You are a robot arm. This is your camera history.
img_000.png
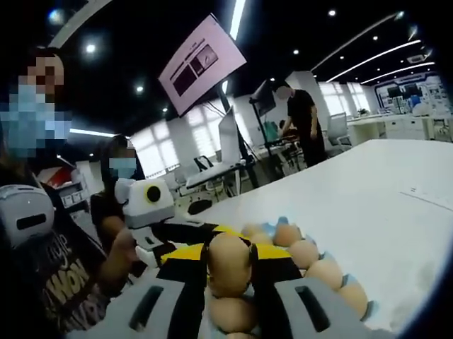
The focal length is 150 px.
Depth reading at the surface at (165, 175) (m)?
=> 4.15 meters or so.
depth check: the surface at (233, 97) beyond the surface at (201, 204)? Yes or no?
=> Yes.
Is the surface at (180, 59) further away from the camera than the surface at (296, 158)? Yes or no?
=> No.
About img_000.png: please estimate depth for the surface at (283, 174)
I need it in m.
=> About 2.19 meters from the camera.
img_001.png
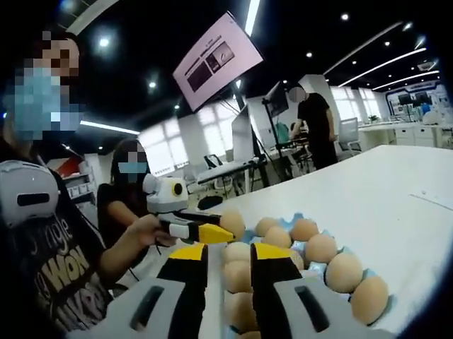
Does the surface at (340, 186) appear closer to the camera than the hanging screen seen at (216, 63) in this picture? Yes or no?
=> Yes.
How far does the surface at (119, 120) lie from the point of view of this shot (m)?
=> 3.12 meters from the camera.
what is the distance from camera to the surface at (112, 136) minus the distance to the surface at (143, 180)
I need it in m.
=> Around 3.31 meters deeper.
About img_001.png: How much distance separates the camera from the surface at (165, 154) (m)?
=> Estimated at 4.34 meters.
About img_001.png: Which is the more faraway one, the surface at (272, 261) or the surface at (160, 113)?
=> The more distant is the surface at (160, 113).
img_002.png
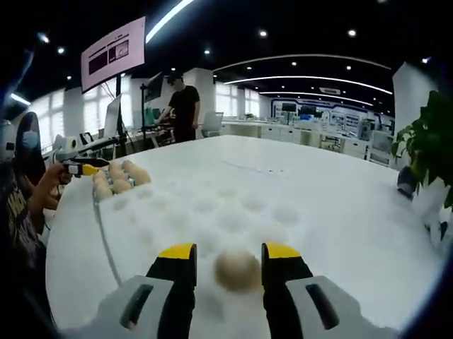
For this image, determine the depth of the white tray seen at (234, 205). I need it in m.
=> Roughly 0.23 meters.
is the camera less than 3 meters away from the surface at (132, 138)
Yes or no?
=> Yes.
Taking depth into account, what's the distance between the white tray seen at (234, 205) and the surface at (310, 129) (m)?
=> That's roughly 2.80 meters.
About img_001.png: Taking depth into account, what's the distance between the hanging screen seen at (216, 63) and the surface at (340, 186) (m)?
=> The distance is about 0.76 meters.
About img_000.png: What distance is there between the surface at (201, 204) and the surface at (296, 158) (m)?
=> Looks like 2.21 meters.
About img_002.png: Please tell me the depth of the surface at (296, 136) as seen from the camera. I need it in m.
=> I'd estimate 2.37 meters.
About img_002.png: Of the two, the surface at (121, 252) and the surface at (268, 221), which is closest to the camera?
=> Should be the surface at (121, 252).
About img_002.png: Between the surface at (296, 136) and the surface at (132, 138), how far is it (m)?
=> About 2.67 meters.
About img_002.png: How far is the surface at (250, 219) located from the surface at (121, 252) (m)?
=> Somewhere around 0.17 meters.
